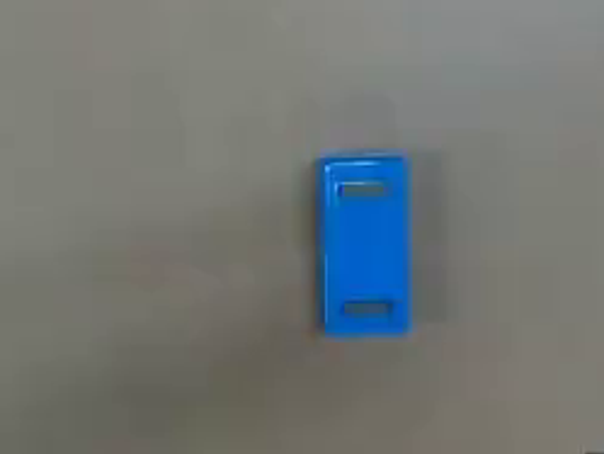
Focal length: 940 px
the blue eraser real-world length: 111 millimetres
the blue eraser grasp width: 54 millimetres
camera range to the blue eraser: 564 millimetres
